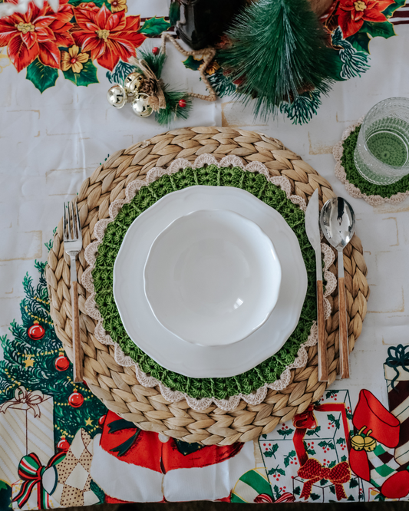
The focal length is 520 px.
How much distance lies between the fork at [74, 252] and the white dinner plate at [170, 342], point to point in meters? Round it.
About 0.16 meters

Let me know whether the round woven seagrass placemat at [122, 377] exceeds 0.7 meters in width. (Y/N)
N

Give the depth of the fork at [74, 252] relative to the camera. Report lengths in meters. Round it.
About 0.63 meters

